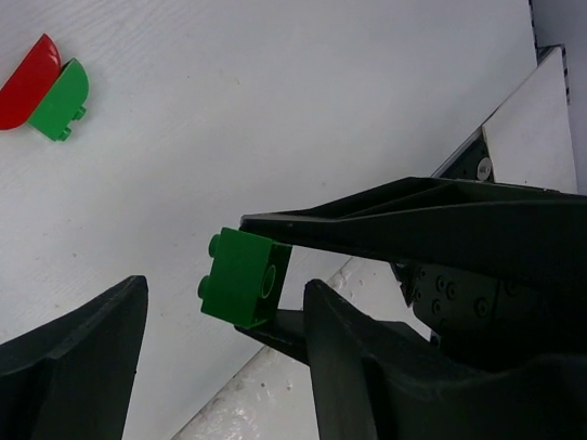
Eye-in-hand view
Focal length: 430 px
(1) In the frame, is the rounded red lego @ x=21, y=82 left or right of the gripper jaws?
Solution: left
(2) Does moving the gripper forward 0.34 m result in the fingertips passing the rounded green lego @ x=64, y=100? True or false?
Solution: true
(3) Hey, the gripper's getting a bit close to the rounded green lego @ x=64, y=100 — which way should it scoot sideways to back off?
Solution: right
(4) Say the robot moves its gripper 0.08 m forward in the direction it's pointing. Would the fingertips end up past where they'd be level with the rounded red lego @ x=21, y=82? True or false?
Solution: false
